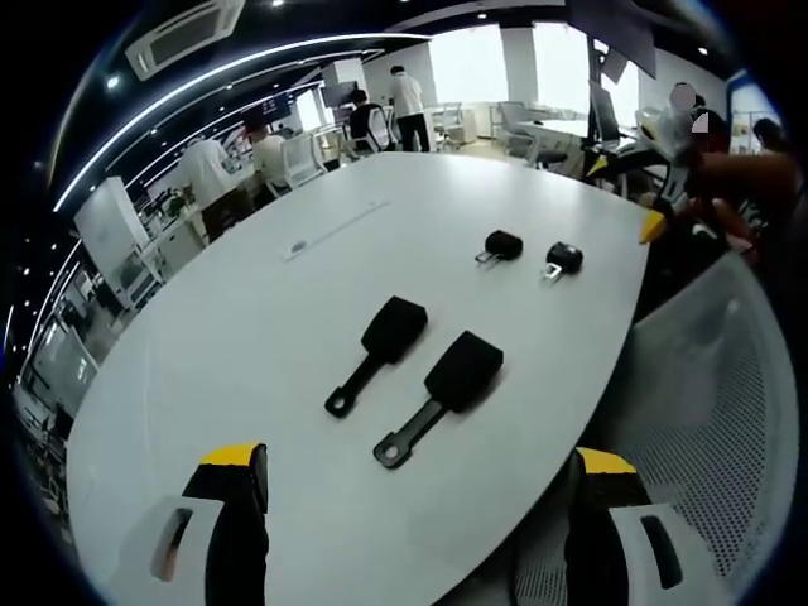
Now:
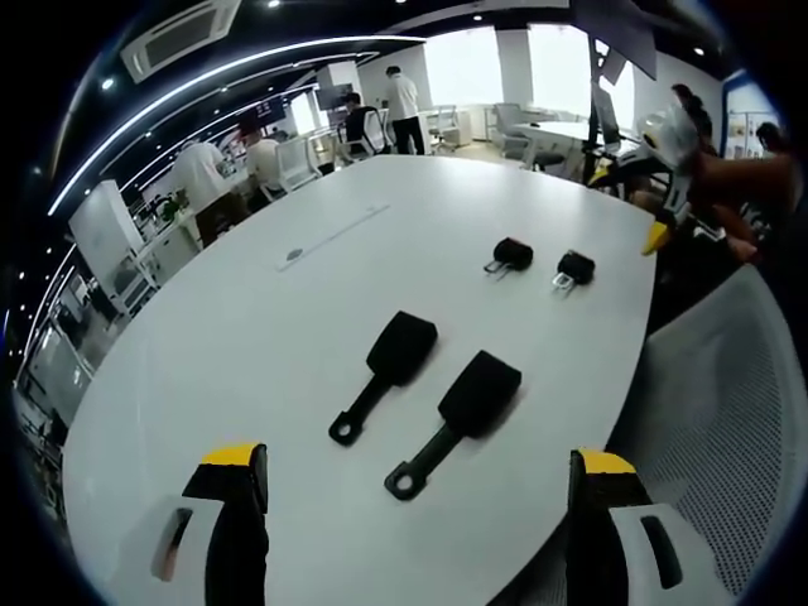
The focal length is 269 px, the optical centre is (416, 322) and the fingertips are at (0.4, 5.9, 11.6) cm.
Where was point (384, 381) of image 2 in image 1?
[377, 360]
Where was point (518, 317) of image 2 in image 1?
[505, 303]
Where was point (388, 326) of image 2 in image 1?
[382, 309]
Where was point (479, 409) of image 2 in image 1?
[463, 386]
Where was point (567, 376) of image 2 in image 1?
[550, 358]
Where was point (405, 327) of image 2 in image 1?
[398, 311]
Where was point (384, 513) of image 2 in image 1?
[372, 482]
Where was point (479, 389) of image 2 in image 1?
[463, 366]
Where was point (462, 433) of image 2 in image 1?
[447, 407]
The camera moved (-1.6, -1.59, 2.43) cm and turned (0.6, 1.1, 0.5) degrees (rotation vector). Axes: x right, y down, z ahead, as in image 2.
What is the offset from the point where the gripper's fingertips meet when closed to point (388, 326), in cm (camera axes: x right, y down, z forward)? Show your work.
Same point in image 1: (382, 309)
Lens distortion: small
Without the rotation = (382, 309) rotated by (-0.6, -1.1, -0.5) degrees = (377, 312)
Disparity in y = 312 - 326 = -14 px
Pixels from centre = 312 - 322 = -10 px
Depth = (focal length * move down - pixels from centre * move ahead) / disparity = (269 * (-1.59) - (-10) * 2.43) / (-14) = (-427.71 - (-24.3)) / (-14) = -403.41 / (-14) = 28.8 cm
Right of the camera = (x - centre x) * depth / focal length = (388 - 416) * 28.8 / 269 = -3.0 cm
Down from the camera = (y - centre y) * depth / focal length = (326 - 322) * 28.8 / 269 = 0.4 cm
From the fingertips = (right, down, depth) - fingertips = (-3.0, 0.4, 28.8) - (0.4, 5.9, 11.6) = (-3.4, -5.5, 17.2) cm
Between the fingers? no
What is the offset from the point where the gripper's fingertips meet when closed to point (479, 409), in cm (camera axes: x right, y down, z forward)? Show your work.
Same point in image 1: (463, 386)
Lens distortion: too large to triangulate
Depth ≈ 22.1 cm
Right of the camera ≈ 5.5 cm
Down from the camera ≈ 7.6 cm
From the fingertips = (right, down, depth) - fingertips = (5.5, 7.6, 22.1) - (0.4, 5.9, 11.6) = (5.1, 1.7, 10.5) cm
Between the fingers? no
